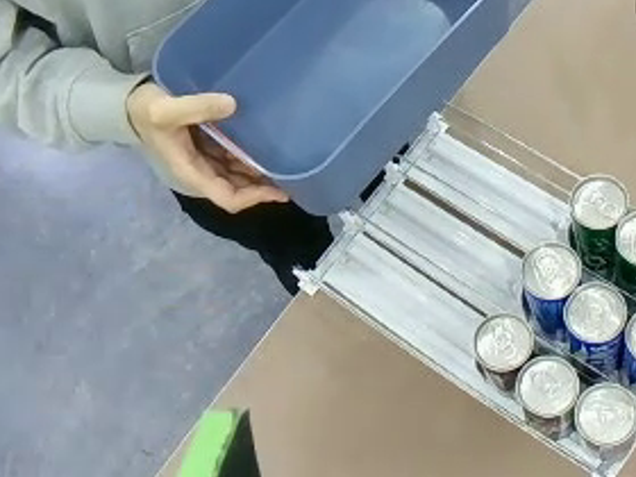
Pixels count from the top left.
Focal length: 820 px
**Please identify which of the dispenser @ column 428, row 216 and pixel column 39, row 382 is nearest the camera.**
dispenser @ column 428, row 216

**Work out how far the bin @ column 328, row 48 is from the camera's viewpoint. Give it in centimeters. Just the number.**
74.6

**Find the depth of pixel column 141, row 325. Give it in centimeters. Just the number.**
197.7

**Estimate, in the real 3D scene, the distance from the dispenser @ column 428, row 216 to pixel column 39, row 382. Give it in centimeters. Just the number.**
146.5

